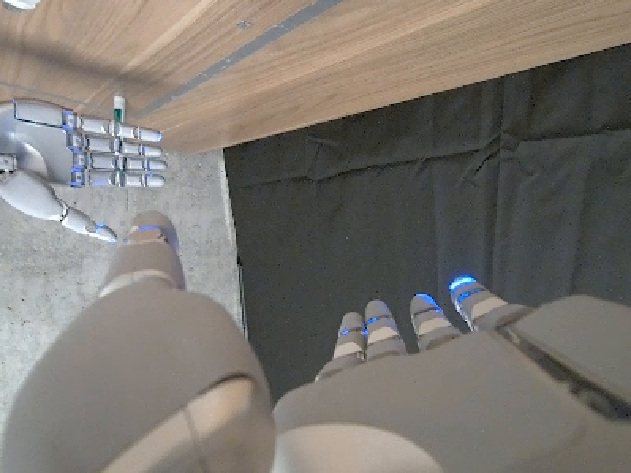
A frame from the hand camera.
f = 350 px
Can you measure the black curtain near (543, 171) to the spot at pixel (51, 307)? A rough figure will do. Use a full sentence.
Answer:
The estimated distance from the spot at pixel (51, 307) to the black curtain near (543, 171) is 92 cm.
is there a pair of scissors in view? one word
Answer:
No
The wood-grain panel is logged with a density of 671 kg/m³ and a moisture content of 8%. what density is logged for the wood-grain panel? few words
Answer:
671 kg/m³
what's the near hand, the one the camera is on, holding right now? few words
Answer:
nothing, it's empty
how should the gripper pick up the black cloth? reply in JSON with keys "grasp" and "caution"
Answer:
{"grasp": "pinch a fold or a free edge between thumb and fingers", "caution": "lift slowly so it doesn't snag or drag other things along"}
